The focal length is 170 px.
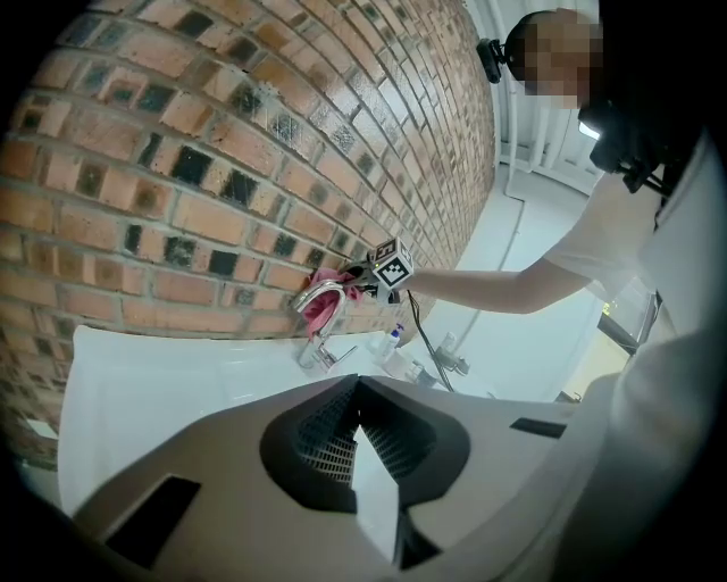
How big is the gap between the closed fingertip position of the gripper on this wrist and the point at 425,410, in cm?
5.7

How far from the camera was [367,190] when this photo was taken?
0.376 m

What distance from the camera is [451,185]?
0.671 metres

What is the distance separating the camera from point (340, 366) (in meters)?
0.521

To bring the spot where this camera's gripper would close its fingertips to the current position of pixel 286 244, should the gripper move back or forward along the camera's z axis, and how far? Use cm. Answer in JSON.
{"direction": "forward", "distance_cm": 20.1}

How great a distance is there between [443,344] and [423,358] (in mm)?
348

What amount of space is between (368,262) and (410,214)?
0.918 feet

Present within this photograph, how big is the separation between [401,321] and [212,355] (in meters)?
0.988

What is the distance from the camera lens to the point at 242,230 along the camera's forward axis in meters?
0.240

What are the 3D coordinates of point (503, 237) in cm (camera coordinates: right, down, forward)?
(131.2, -46.6, 126.4)

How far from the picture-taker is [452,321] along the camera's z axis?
1434 mm

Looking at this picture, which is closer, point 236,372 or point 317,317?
point 236,372

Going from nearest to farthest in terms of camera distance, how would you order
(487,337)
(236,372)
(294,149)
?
(294,149) → (236,372) → (487,337)

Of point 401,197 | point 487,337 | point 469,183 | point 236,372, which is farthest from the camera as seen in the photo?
point 487,337

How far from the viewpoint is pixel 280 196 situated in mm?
255

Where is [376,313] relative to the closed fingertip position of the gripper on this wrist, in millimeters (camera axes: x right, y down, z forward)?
(63, 59, 639)

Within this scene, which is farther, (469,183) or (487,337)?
(487,337)

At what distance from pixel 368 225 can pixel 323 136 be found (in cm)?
23.9

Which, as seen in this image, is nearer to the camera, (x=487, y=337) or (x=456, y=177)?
(x=456, y=177)

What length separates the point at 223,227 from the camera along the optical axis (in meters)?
0.217

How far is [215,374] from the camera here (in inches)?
9.77

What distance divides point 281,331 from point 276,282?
146 mm

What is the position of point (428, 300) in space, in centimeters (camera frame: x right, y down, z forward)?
(55.1, 10.4, 132.1)

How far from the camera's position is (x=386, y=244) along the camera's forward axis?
372 mm

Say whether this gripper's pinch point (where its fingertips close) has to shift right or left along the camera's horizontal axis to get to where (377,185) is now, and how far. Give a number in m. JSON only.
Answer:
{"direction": "right", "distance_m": 0.035}

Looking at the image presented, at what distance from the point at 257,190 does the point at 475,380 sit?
162.6cm

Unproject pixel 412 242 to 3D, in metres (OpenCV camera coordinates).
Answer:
(0.212, -0.183, 0.663)
